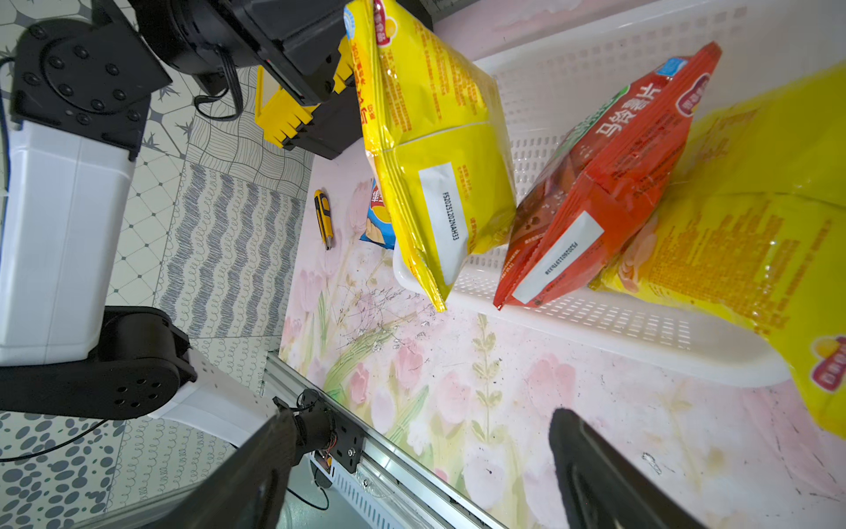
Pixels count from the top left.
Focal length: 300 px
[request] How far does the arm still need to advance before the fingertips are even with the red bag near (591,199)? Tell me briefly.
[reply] 11.4 cm more.
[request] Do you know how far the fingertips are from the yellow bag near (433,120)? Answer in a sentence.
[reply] I'd put it at 14.0 cm.
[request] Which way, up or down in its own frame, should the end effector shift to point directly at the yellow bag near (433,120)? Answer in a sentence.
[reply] To aim directly at the yellow bag near (433,120), the end effector must shift, in its own frame, up.
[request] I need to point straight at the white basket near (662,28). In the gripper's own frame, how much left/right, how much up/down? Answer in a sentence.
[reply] Move 20.0 cm to the right and 13.8 cm up.
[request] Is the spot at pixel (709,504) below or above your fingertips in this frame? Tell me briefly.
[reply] The spot at pixel (709,504) appears below the fingertips in the frame.
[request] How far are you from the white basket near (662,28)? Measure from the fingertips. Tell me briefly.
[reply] Close to 34.1 cm.
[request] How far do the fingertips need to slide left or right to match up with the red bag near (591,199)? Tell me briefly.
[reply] Just about 10.3 cm to the right.
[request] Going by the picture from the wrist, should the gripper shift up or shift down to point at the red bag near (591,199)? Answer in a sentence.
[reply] Camera frame says up.
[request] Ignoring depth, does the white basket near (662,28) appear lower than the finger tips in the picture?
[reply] No.
